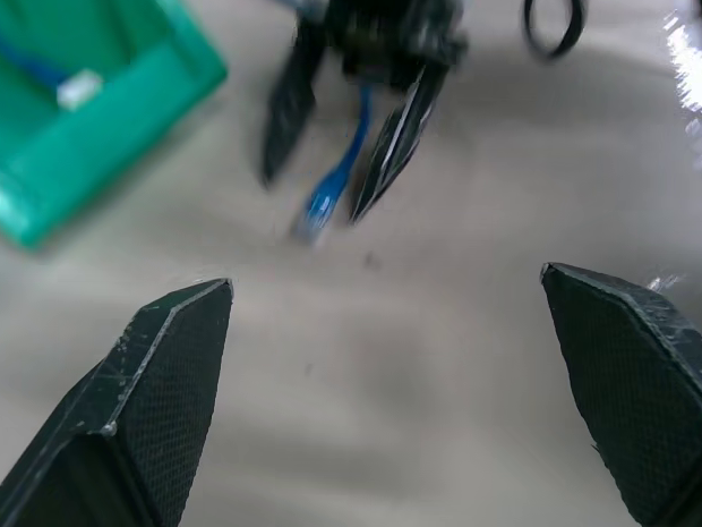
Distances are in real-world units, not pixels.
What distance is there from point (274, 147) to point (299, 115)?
0.02 metres

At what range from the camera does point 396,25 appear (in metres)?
0.20

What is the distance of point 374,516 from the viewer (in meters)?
0.14

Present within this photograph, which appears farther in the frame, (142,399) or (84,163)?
(84,163)

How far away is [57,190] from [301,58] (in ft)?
0.43

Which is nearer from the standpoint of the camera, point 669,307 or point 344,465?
point 669,307

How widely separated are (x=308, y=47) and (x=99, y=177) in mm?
120

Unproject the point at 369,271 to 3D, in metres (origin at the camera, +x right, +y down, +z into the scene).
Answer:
(0.008, 0.003, 0.187)

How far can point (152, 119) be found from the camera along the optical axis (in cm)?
21.4

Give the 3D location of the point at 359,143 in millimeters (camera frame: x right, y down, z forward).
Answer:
(4, -60, 225)

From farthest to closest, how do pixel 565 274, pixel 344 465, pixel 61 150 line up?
1. pixel 61 150
2. pixel 344 465
3. pixel 565 274

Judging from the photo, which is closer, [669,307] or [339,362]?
[669,307]

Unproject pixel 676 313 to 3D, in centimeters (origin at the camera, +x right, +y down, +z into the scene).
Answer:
(5.1, 0.8, 6.9)

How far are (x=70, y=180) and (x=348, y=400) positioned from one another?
5.96 inches

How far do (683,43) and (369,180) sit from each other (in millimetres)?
245

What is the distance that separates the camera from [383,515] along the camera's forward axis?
0.14 meters

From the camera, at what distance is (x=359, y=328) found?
0.17 metres

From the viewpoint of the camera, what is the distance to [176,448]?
0.225 ft

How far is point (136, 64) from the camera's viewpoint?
20.3 centimetres

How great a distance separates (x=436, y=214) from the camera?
203mm

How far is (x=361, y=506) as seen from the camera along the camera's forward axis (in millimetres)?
136

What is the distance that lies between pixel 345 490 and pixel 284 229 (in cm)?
10.8

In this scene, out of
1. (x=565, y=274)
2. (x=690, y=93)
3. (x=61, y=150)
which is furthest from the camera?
(x=690, y=93)
